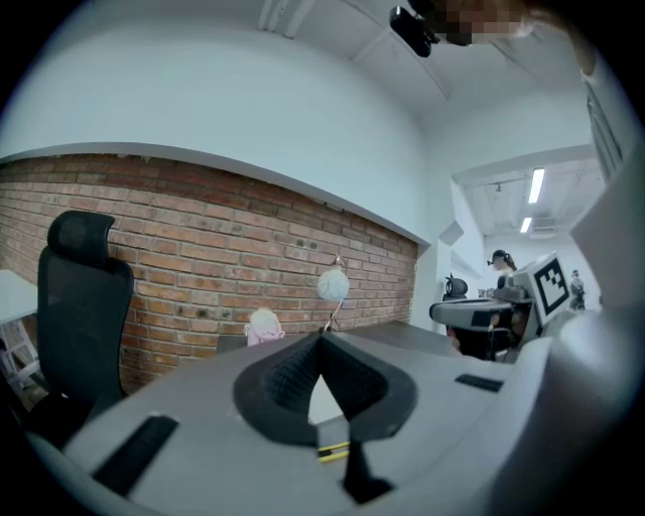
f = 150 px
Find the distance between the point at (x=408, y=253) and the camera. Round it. It's about 120 cm away.
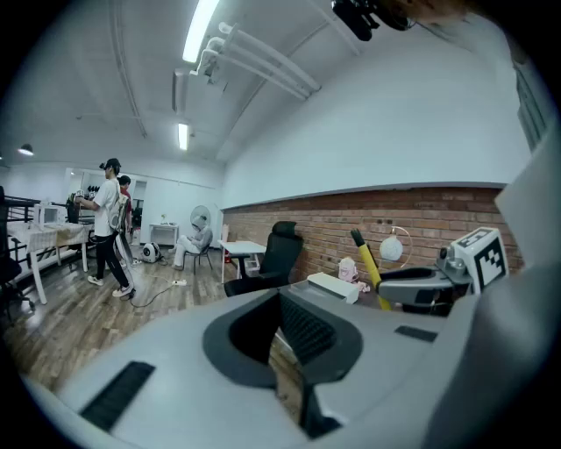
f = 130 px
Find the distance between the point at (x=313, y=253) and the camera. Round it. It's about 126 cm away.
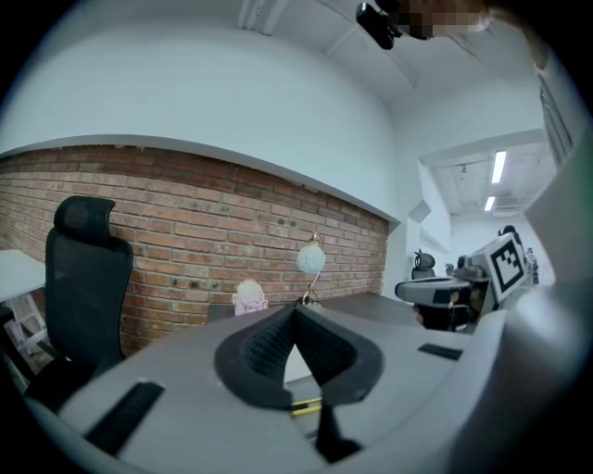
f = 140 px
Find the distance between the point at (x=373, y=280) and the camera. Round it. It's about 114 cm away.
